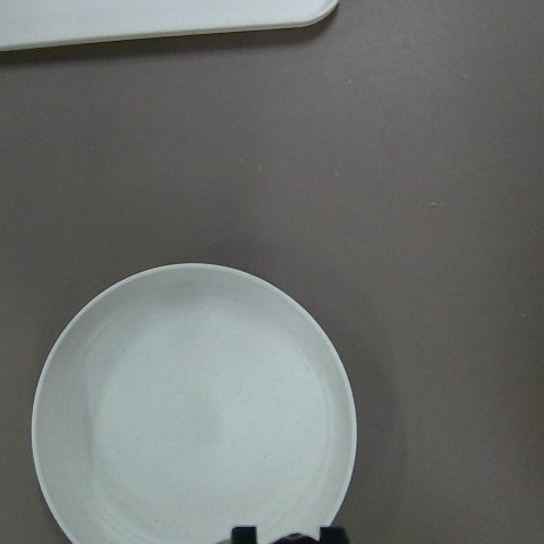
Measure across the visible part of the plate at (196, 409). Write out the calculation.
Physical size ≈ 19.8 cm
Edges: (33, 403), (354, 403)
Size in the image = 354 - 33 = 321 px
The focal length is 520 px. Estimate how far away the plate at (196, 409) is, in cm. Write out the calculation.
Distance = focal length × physical size / size in the image = 520 × 19.8 / 321 = 32.1 cm
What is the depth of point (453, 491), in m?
0.331
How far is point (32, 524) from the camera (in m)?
0.346
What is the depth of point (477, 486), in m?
0.330
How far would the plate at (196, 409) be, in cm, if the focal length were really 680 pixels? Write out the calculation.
Distance = focal length × physical size / size in the image = 680 × 19.8 / 321 = 41.9 cm
